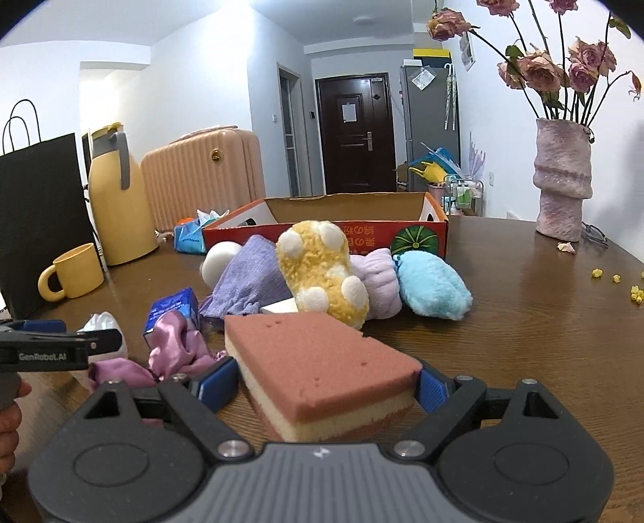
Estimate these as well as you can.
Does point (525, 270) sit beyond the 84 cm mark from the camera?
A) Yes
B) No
B)
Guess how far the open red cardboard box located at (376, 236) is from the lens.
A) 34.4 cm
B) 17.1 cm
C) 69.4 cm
A)
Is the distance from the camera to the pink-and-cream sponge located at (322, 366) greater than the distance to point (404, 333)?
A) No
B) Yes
A)
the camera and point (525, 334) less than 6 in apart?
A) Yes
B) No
B)
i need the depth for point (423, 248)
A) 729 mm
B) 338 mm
B)
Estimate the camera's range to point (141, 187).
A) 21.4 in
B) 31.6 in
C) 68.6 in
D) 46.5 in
A)
